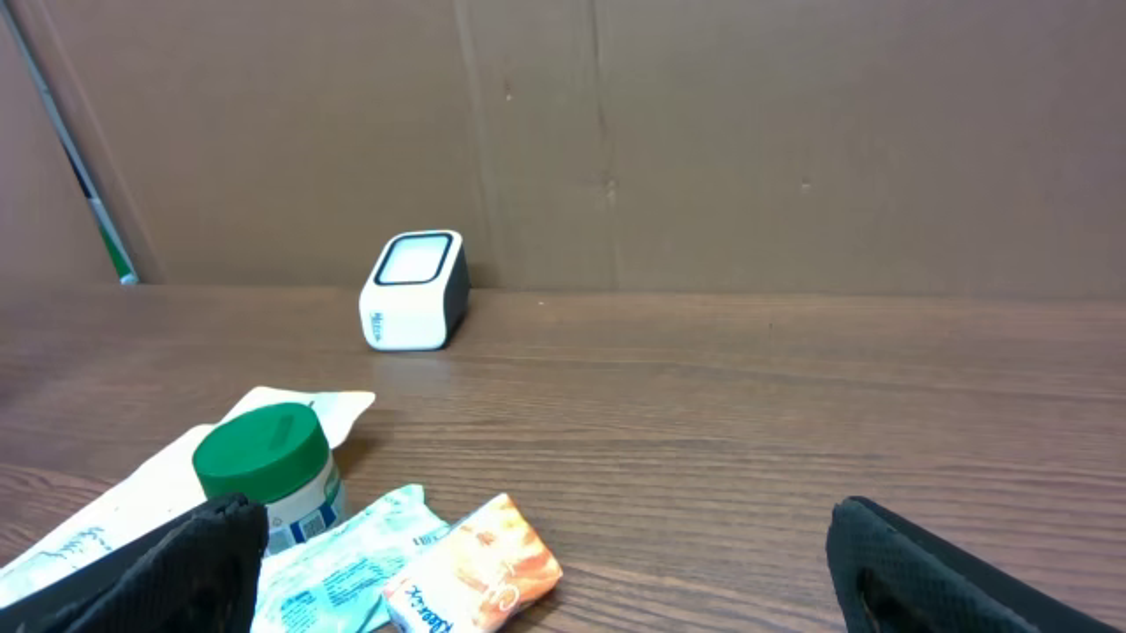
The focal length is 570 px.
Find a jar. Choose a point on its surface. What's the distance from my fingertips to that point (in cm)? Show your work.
Where the fingertips would meet: at (556, 523), depth ≈ 9.5 cm
Jar: at (264, 456), depth ≈ 29.8 cm
Forward = object depth - fingertip depth = 29.8 - 9.5 = 20.3 cm
Right of the fingertips ≈ -15.4 cm
Down from the fingertips ≈ 4.0 cm
Distance = √(forward² + right² + down²) = √(20.3² + (-15.4)² + 4.0²) = 25.8 cm
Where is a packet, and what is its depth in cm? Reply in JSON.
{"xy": [486, 572], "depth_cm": 27.4}
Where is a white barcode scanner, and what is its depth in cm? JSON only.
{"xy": [416, 289], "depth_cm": 56.2}
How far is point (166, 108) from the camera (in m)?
0.781
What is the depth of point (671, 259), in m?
0.623
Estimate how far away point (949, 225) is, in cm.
51.9
